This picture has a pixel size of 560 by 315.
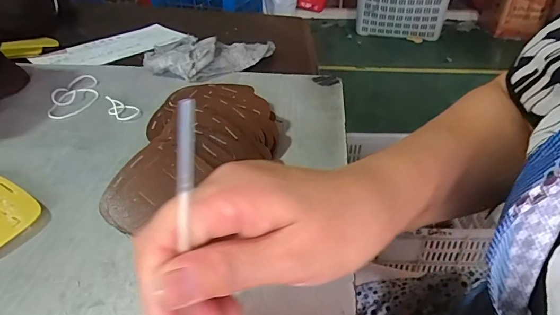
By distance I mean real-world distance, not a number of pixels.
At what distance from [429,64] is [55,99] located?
236.4cm

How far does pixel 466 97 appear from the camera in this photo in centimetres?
33.9

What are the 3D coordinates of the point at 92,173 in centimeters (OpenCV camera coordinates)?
(-15.5, 1.3, 33.3)

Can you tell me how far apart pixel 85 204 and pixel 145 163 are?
54 mm

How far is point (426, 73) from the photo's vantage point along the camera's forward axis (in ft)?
7.563

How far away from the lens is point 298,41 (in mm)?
729

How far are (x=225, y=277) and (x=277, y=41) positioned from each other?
593 mm

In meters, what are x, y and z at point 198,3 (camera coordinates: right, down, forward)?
(-0.505, -0.946, 2.481)

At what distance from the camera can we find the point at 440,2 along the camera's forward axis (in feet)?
8.297

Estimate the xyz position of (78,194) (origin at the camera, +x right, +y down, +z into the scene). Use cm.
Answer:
(-15.5, 2.8, 31.1)

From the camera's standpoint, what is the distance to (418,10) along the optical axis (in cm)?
255.1

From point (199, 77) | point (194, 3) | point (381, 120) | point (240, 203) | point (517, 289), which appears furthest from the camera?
point (194, 3)

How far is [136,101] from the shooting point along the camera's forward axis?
0.437 metres

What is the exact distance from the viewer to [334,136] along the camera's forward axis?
375 millimetres

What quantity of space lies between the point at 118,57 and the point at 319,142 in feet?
1.108

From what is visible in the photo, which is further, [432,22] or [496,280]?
[432,22]

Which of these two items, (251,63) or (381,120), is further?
(381,120)

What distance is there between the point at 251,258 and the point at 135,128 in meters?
0.268

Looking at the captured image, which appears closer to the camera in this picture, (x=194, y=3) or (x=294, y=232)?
(x=294, y=232)

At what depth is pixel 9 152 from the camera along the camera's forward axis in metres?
0.352

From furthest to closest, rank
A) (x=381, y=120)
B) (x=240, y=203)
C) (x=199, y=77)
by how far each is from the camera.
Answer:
1. (x=381, y=120)
2. (x=199, y=77)
3. (x=240, y=203)

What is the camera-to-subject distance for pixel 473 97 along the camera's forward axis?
338 millimetres

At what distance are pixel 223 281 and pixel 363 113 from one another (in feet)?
6.397
